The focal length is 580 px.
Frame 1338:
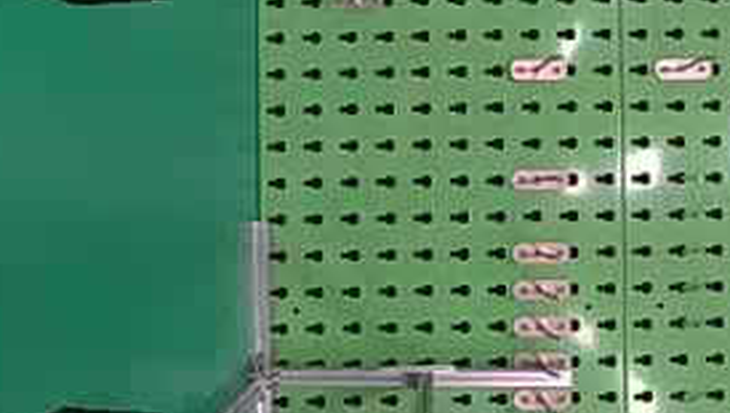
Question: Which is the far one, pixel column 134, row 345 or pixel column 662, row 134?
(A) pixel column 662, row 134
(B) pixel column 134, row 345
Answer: A

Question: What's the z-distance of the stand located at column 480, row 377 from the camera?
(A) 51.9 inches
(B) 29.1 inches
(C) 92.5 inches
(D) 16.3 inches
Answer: B

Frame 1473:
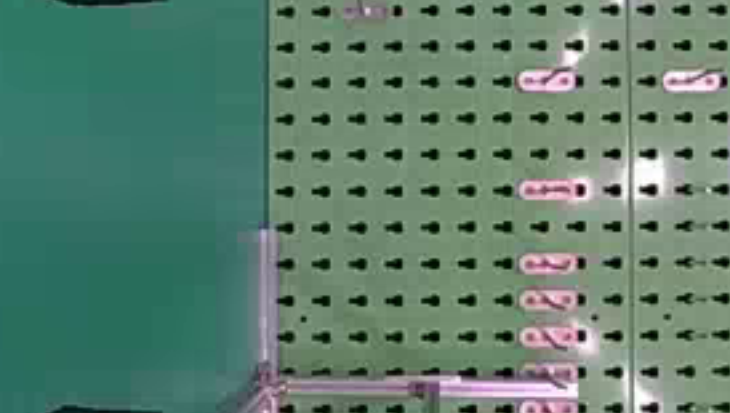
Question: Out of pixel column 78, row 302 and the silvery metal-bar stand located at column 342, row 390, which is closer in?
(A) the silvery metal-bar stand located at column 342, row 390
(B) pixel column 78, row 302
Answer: B

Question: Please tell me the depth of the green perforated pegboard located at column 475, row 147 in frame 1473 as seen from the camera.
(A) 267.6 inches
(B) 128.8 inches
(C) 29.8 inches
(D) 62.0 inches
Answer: C

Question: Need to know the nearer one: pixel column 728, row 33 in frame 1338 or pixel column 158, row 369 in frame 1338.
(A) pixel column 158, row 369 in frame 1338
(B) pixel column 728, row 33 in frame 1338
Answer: A

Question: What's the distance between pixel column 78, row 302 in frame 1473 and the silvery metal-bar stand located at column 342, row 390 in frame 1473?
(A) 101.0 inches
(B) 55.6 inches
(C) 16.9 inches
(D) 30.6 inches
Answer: C

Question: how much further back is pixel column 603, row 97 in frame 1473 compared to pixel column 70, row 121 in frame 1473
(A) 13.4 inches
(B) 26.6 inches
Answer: A

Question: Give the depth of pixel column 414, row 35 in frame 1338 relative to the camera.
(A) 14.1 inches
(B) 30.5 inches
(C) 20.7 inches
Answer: B

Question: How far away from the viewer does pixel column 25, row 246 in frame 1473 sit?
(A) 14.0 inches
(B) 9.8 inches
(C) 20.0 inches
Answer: A

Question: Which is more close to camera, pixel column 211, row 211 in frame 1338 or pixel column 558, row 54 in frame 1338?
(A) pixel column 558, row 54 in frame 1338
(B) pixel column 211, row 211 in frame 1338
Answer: B

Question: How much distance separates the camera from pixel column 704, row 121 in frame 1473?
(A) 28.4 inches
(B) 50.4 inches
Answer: A

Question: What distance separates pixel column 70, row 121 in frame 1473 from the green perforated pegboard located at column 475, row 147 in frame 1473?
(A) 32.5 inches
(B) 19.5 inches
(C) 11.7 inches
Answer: B

